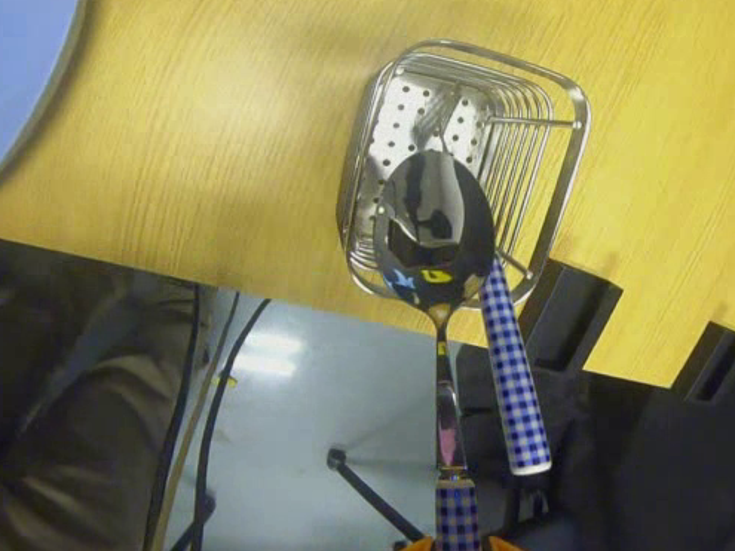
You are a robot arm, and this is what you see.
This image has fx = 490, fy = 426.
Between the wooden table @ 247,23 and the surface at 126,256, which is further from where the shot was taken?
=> the surface at 126,256
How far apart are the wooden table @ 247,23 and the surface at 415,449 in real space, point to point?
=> roughly 121.7cm
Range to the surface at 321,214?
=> roughly 27.7cm
